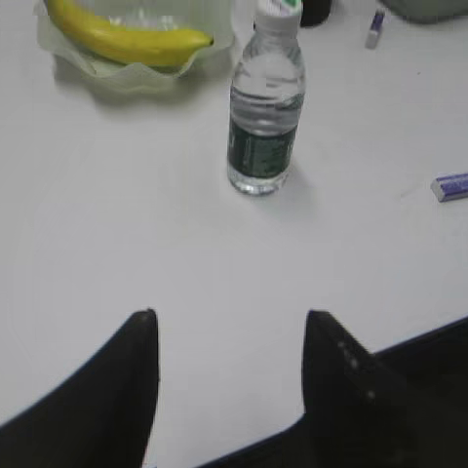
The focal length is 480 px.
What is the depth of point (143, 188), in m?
0.45
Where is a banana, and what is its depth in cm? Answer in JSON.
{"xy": [127, 38], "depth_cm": 51.7}
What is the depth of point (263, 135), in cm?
38.3
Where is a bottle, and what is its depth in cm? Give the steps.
Pixel: (266, 108)
Edge pixels: (229, 95), (303, 99)
Span in pixels = sqrt((303 - 229)^2 + (99 - 95)^2) = 74 px
Physical span ≈ 5.7 cm
Depth = focal length * physical span / span in pixels = 480 * 5.7 / 74 = 37.0 cm
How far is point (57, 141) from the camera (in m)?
0.48
